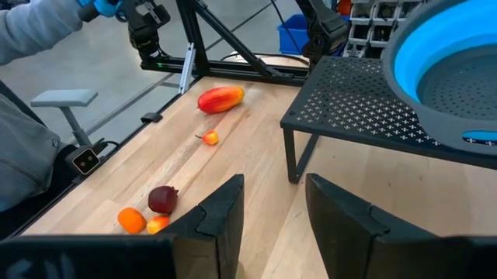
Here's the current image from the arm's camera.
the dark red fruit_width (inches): 1.8
